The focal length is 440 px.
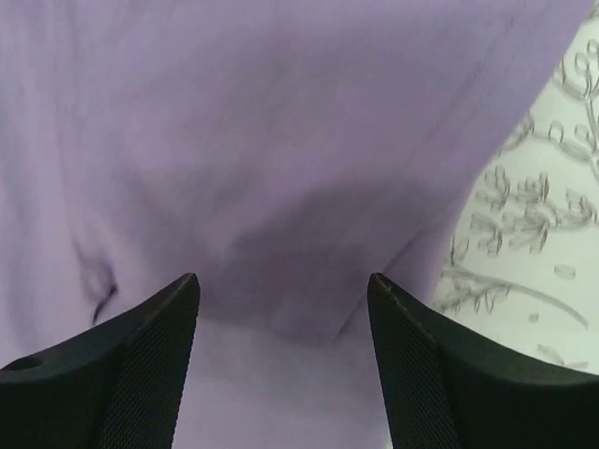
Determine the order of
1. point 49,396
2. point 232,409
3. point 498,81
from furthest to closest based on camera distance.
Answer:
point 232,409 → point 498,81 → point 49,396

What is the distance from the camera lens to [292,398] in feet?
0.599

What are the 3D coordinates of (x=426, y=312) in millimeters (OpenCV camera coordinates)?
(31, 22, 108)

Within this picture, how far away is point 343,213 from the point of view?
0.523ft

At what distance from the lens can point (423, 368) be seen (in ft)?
0.296

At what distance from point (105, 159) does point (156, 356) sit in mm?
96

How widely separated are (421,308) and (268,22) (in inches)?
4.09

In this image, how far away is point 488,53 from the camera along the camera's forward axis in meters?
0.140

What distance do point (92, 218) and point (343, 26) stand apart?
119 millimetres

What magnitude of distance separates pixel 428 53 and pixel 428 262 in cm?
7.1

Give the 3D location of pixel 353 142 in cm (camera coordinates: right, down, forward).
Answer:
(1.8, -2.8, 15.3)

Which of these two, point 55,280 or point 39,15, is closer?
point 39,15

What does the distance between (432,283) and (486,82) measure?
0.071m

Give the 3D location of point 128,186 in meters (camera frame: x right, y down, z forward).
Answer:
(-0.066, -0.015, 0.168)

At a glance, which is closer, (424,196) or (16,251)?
(424,196)

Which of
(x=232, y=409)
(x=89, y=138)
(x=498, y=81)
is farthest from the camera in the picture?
(x=232, y=409)

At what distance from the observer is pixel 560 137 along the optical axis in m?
0.143

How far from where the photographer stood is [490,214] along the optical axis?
152mm

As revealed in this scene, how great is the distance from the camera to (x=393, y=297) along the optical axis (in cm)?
12.0

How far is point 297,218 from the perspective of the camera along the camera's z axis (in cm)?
16.1

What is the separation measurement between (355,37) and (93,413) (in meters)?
0.129

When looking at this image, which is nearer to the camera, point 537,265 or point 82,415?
point 82,415

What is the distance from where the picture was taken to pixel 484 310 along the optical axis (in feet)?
0.530
